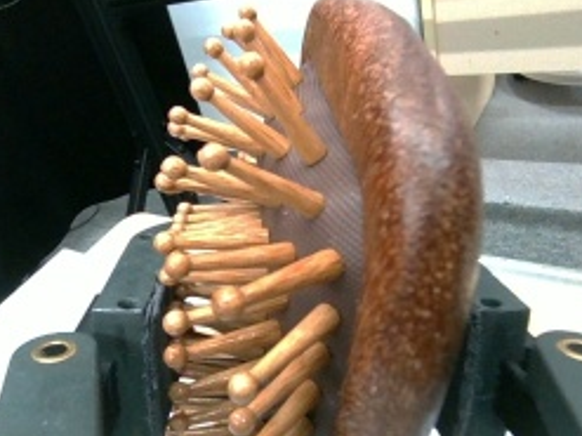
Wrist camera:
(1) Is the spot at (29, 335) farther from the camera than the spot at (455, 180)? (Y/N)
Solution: Y.
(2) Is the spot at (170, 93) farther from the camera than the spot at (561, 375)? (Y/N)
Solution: Y.
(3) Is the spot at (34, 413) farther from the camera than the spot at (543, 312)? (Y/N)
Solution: N.
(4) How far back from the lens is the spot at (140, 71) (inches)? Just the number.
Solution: 53.4
